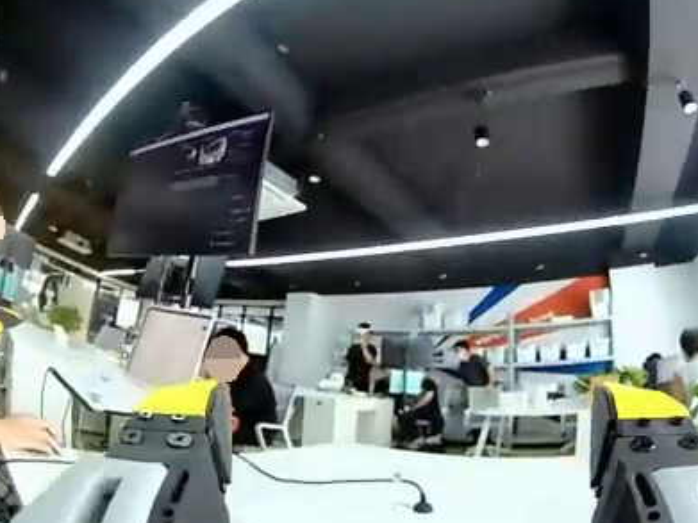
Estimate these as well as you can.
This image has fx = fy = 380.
Q: Does the small stand @ (418,504) lie beyond 80 centimetres of the camera?
A: no
Q: distance camera the surface at (459,188)
In cm, please. A rough figure will do. Spell it out.
A: three hundred seventy centimetres
Q: What's the camera's distance to the surface at (108,332)? In cm, please. A rough figure will do. Spell it out.
A: three hundred thirty-seven centimetres
